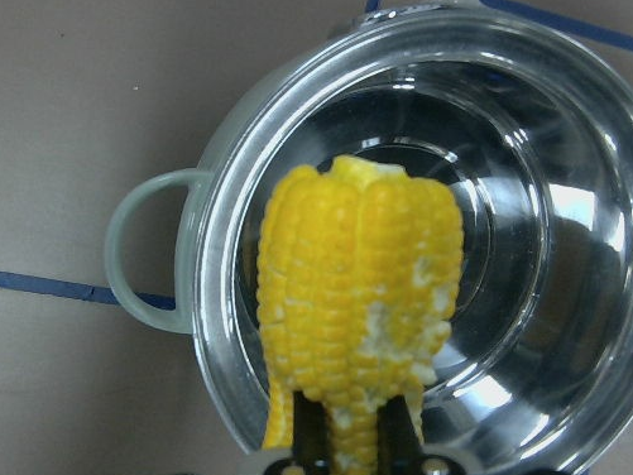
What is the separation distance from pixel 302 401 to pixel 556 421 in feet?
0.730

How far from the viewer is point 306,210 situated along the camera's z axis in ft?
0.438

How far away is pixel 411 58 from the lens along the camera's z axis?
26.0 centimetres

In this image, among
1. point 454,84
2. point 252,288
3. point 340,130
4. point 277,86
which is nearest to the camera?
point 277,86

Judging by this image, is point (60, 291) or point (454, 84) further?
point (60, 291)

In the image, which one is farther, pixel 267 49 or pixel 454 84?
pixel 267 49

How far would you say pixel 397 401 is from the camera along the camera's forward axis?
0.137 meters

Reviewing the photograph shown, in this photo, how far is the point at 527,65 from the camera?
0.272 meters

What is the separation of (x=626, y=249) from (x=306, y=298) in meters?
0.238

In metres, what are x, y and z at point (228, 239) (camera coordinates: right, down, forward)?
(-0.038, 0.001, 0.250)

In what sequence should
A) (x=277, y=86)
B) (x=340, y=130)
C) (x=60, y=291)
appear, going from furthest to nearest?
1. (x=60, y=291)
2. (x=340, y=130)
3. (x=277, y=86)

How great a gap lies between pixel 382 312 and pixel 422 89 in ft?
0.735

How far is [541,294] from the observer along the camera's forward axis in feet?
1.185

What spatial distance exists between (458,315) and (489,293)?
0.079 feet

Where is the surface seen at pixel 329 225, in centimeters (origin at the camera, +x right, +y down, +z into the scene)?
(0.3, -0.3, 12.9)

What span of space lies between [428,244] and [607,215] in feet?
0.736

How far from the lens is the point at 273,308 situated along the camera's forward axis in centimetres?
14.1

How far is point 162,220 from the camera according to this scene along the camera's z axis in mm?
370

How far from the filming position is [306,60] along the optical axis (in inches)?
9.62

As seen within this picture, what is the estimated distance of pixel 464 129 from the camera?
0.347 metres

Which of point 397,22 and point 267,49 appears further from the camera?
point 267,49

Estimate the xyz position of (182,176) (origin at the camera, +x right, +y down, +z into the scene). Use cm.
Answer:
(-5.8, -2.6, 25.1)

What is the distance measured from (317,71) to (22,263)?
230 millimetres
